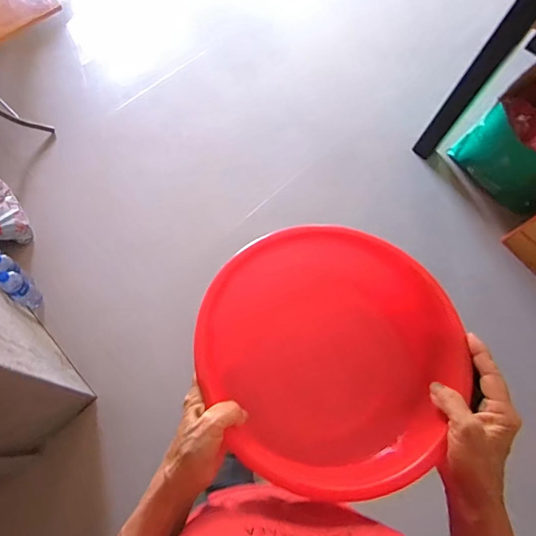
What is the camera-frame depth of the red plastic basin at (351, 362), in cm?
44.7
